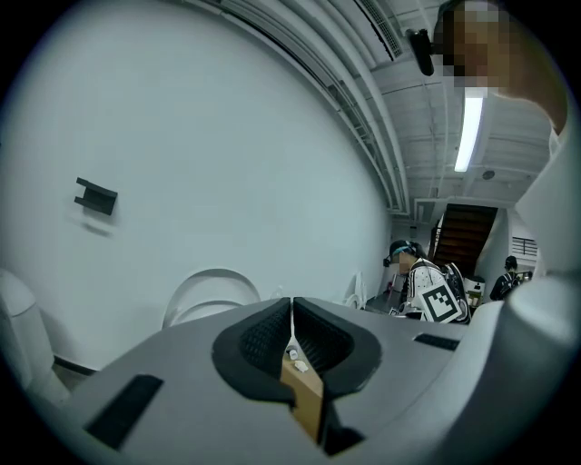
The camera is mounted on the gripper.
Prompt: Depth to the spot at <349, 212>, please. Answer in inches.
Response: 55.6 inches

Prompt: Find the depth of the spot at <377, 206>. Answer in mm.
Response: 2151 millimeters

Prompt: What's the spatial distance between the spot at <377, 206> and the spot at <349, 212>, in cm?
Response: 118.4 centimeters

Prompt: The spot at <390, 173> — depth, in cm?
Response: 165.4 centimeters

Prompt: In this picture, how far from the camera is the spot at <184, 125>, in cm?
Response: 43.5 centimeters

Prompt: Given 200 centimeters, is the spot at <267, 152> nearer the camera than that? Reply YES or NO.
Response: YES

